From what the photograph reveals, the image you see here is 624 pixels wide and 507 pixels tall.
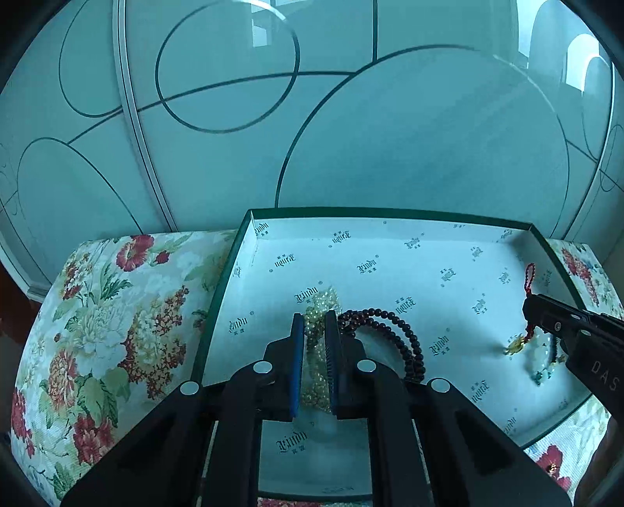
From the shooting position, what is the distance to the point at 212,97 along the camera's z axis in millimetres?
179

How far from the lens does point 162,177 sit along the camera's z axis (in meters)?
0.238

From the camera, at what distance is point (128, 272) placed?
20.8 cm

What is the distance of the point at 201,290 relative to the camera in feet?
0.627

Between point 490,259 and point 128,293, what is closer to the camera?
point 128,293

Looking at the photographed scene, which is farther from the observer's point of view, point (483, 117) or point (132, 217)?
point (132, 217)

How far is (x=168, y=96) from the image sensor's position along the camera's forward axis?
0.553ft

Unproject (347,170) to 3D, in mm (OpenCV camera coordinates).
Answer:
(35, -97, 241)

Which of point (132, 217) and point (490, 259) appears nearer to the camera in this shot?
point (490, 259)

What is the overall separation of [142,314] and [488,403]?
0.289 meters

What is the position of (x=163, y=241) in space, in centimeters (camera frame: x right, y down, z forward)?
(-17.6, -2.2, 23.8)

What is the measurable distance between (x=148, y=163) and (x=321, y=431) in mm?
317

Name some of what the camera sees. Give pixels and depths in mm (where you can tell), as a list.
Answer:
- dark red bead bracelet (394,332)
- green-rimmed box (222,296): 152 mm
- pearl necklace (317,308)
- floral cloth (109,332)

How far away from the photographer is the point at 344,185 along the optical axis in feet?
0.836

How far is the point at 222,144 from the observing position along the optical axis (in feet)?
0.713

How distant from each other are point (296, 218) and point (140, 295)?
17.1 centimetres

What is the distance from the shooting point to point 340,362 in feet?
0.252

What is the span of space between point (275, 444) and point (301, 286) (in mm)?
121
